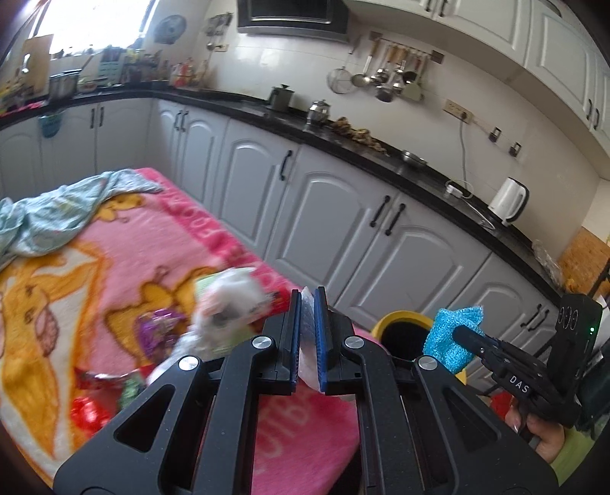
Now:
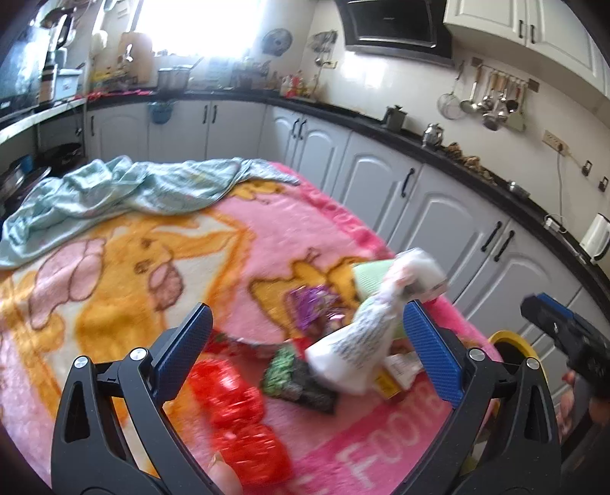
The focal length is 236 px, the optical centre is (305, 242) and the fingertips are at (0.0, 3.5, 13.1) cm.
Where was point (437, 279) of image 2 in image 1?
[252, 303]
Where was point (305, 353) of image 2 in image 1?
[146, 381]
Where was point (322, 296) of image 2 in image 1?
[161, 322]
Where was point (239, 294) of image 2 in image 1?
[98, 328]
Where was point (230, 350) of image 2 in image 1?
[95, 385]
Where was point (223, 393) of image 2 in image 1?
[87, 425]
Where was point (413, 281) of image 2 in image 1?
[223, 309]
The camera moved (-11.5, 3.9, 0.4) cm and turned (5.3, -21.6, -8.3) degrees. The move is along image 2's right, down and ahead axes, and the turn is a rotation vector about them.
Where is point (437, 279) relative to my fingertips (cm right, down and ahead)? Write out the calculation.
In image 1: (252, 303)
Lens distortion: too large to triangulate
Depth by eye ~ 21.7 cm
Right of the camera ~ 13.9 cm
Down from the camera ~ 3.9 cm
From the fingertips = (right, down, depth) - fingertips = (13.9, 3.9, 21.7) - (0.0, 3.5, 13.1) = (13.9, 0.4, 8.6) cm
Between the fingers? no
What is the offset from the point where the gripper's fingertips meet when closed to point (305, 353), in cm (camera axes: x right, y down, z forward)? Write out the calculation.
In image 1: (146, 381)
Lens distortion: too large to triangulate
Depth by eye ~ 21.1 cm
Right of the camera ~ 0.0 cm
Down from the camera ~ 10.8 cm
From the fingertips = (right, down, depth) - fingertips = (0.0, 10.8, 21.1) - (0.0, 3.5, 13.1) = (0.0, 7.3, 8.0) cm
Between the fingers? no
